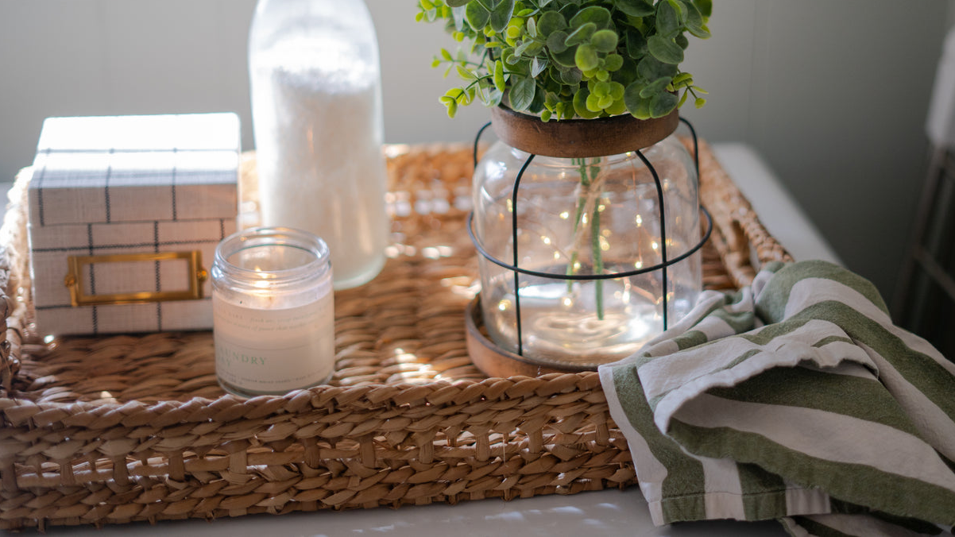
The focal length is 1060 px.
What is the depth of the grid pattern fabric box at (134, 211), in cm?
82.6
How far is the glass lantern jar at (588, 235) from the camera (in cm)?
78.0
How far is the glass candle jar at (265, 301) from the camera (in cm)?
73.9
